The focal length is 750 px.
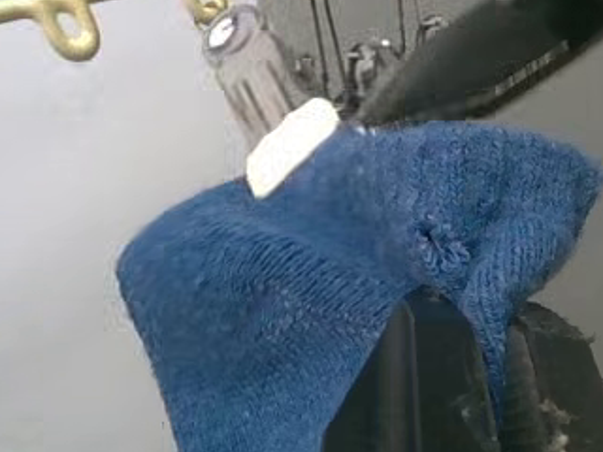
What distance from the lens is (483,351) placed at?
3.11 inches

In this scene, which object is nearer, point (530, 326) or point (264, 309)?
point (530, 326)

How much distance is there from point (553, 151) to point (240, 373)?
0.213 ft

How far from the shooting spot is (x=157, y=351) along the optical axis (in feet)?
0.47

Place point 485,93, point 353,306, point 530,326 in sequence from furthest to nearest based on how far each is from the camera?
1. point 485,93
2. point 353,306
3. point 530,326

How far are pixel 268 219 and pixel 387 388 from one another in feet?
0.21

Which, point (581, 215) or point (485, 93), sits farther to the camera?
point (485, 93)

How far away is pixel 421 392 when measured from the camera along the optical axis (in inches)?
2.77

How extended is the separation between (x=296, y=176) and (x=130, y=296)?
0.124 feet

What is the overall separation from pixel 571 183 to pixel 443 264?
0.02m

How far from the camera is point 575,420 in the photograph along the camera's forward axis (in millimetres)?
68

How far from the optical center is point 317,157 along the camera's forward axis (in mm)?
138

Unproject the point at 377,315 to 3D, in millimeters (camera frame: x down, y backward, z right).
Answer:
(13, -111, 11)

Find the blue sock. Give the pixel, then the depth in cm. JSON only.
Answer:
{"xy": [351, 290], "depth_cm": 11.6}

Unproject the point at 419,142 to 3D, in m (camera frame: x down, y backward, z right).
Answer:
(-0.012, -0.109, 0.017)

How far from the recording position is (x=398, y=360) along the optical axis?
0.08 m

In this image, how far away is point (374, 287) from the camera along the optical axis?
0.11 meters

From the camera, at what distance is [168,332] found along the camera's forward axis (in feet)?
0.46
